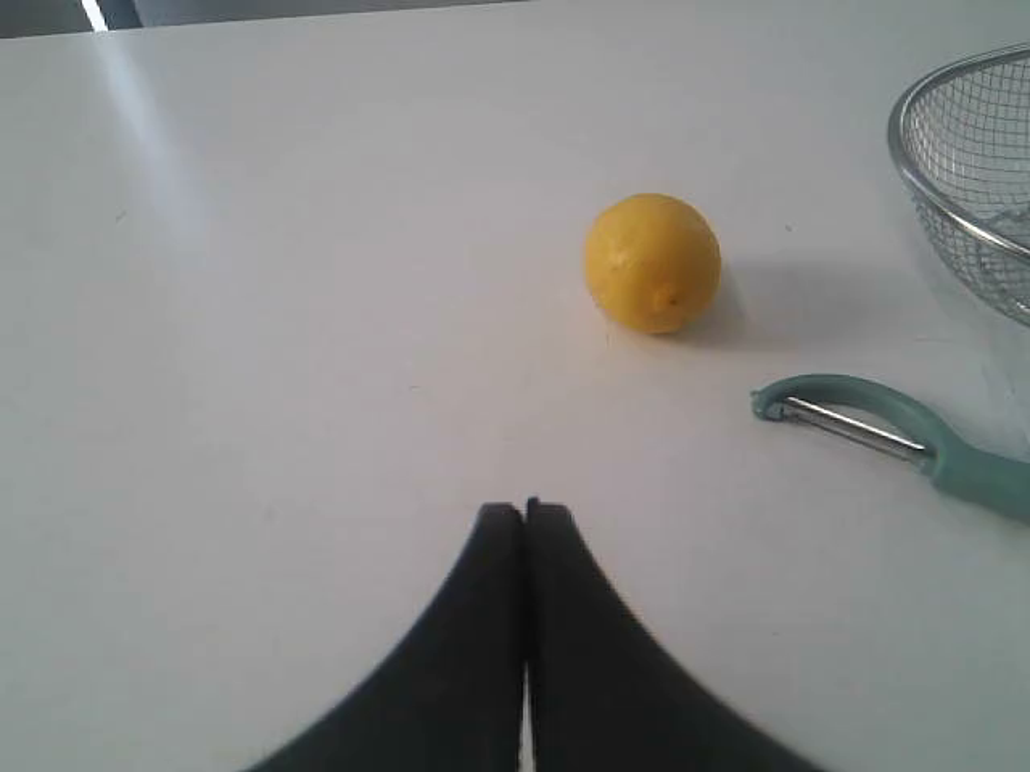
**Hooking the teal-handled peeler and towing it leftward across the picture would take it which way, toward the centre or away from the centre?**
toward the centre

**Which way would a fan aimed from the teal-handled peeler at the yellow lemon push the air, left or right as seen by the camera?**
left

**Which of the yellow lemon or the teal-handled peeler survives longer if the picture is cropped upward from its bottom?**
the yellow lemon

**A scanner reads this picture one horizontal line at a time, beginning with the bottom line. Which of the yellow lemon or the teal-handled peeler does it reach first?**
the teal-handled peeler

